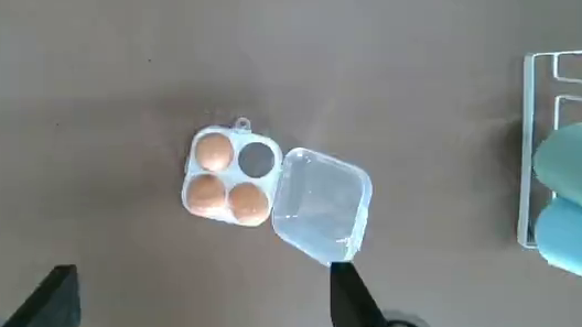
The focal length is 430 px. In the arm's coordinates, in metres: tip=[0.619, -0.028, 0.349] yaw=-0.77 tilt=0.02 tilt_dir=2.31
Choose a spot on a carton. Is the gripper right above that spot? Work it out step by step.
Carton: at (275, 189)
Spot straight below the gripper: (232, 133)
Error right in the image ≈ 0.046 m
Error up in the image ≈ -0.059 m
Image right, in the arm's axes = (cos(yaw), sin(yaw)) = (cos(-0.77), sin(-0.77)) = (0.718, -0.696)
Image up, in the arm's axes = (-sin(yaw), cos(yaw)) = (0.696, 0.718)
Move = error right * image right + error up * image up = 0.046 * (0.718, -0.696) + (-0.059) * (0.696, 0.718) = (-0.008, -0.074) m
Goal = tip + move = (0.619, -0.028) + (-0.008, -0.074) = (0.611, -0.102) m
Length of the move = sqrt((-0.008)^2 + (-0.074)^2) = 0.074 m
Lined up (within 0.02 m)? 0.074 >= 0.02, so no
